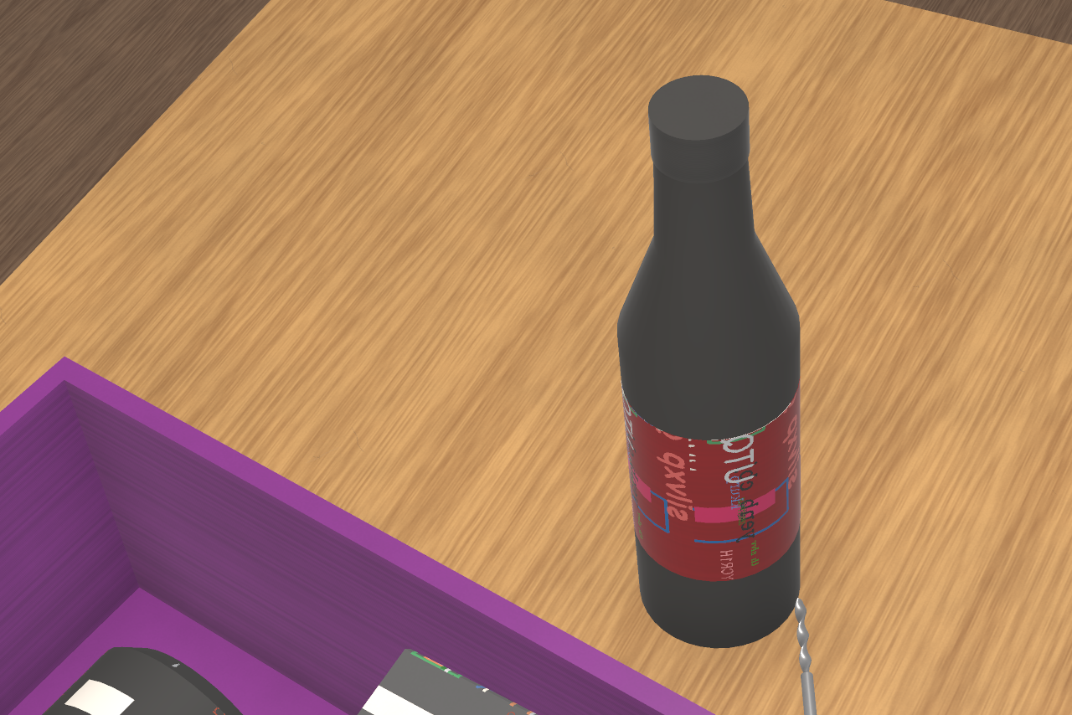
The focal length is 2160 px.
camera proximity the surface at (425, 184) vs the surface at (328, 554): the surface at (328, 554)
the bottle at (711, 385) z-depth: 27.0 inches
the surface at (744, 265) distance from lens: 26.5 inches
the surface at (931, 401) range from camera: 33.9 inches
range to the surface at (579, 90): 39.9 inches
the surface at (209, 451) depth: 28.1 inches
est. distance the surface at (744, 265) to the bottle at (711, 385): 1.6 inches
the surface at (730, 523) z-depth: 28.9 inches
